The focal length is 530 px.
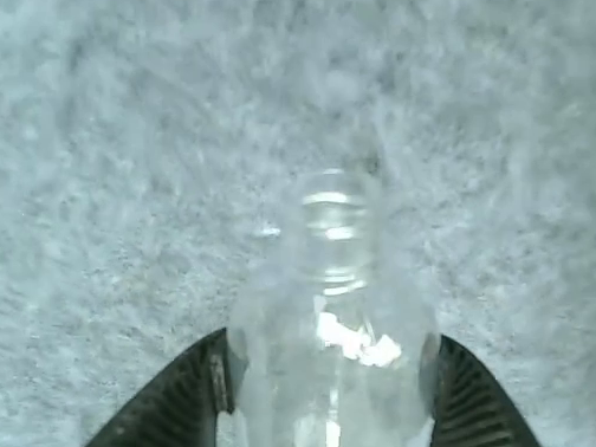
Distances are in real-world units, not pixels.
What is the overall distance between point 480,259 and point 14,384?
0.535ft

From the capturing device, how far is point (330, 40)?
0.452 feet

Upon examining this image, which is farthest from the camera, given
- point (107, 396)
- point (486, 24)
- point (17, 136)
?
point (107, 396)

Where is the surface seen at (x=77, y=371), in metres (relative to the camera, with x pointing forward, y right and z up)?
(0.185, -0.076, -0.051)

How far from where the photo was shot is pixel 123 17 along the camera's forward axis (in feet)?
0.457

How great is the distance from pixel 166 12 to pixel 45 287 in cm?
9.4

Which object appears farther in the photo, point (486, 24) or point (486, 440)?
point (486, 24)

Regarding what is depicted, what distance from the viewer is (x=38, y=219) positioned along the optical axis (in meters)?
0.163

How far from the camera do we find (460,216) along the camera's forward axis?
154 mm

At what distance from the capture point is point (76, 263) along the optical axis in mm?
169

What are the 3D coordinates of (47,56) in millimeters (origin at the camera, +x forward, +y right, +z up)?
(144, -65, 43)

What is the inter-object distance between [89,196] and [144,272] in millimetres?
28

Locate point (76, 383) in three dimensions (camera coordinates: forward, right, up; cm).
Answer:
(18.7, -7.7, -5.6)

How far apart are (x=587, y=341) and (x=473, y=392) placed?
8.7 cm

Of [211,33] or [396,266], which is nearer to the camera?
[211,33]

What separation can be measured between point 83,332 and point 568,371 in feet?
0.529

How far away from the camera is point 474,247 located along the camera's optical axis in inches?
6.19

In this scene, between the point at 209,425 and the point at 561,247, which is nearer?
the point at 209,425

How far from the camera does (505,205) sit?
15.2 cm

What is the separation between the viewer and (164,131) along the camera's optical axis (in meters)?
0.151

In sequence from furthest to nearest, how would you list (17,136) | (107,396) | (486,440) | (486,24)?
(107,396), (17,136), (486,24), (486,440)

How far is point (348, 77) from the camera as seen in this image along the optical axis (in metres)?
0.141

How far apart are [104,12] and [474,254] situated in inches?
4.76
